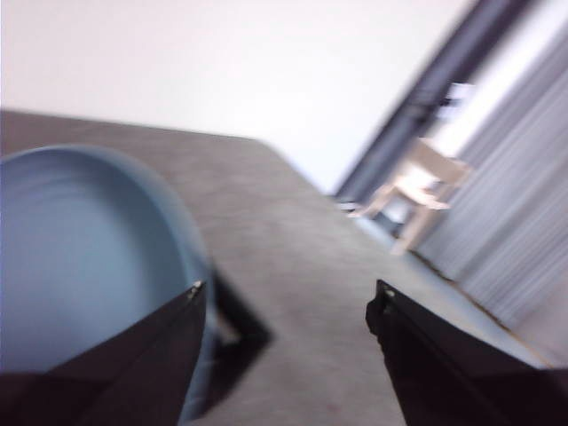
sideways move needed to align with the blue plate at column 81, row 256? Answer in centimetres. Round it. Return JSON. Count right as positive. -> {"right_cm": -12}
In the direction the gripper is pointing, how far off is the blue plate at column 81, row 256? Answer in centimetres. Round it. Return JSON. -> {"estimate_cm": 10}
